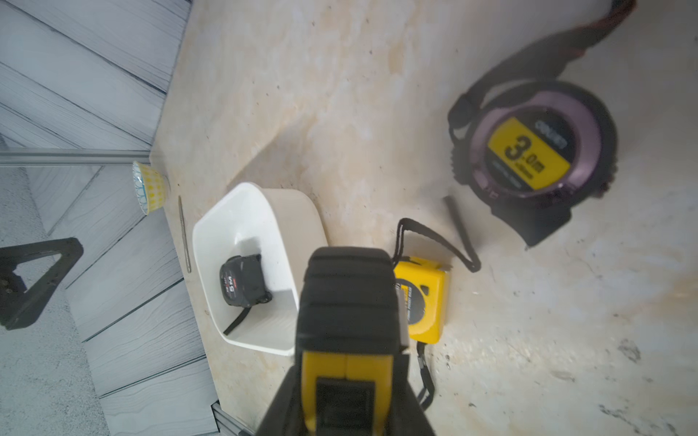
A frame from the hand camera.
[INFO] the black tape measure at (244, 280) depth (from camera): 34.2 cm
[INFO] distance from camera to the spot at pixel (146, 255): 67.0 cm
[INFO] the black-and-yellow tape measure at (349, 302) depth: 7.2 cm
[INFO] estimated 3D distance, the black tape measure at (244, 280) to the yellow label at (533, 151): 33.7 cm
[INFO] the spot at pixel (532, 317) vs the yellow label at (533, 151) depth delta: 4.2 cm
[INFO] sensor-to-small yellow tape measure at (424, 298) distance: 17.7 cm
